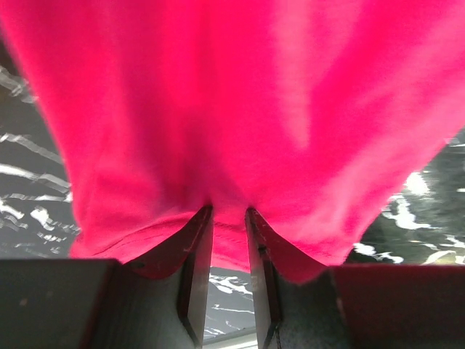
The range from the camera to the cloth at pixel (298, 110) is 0.11 m.
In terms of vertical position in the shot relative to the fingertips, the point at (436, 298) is further down.
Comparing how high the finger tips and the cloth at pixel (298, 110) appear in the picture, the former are lower.
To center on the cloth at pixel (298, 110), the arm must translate right.
